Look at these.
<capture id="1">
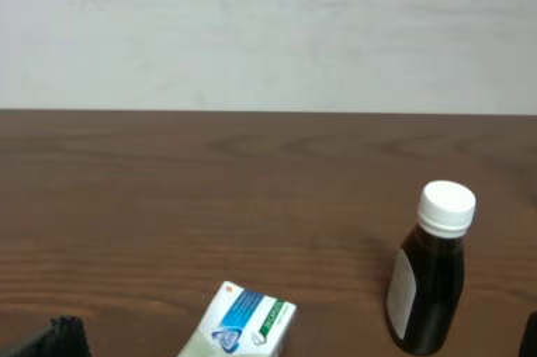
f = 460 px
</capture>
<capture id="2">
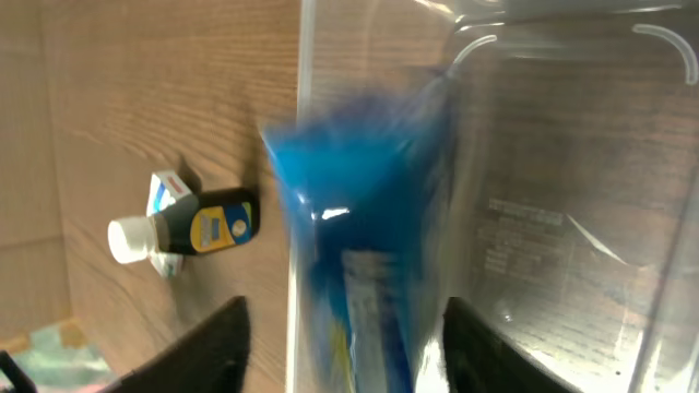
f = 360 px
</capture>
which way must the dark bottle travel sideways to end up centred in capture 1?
Left.
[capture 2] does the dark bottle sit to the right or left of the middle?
Left.
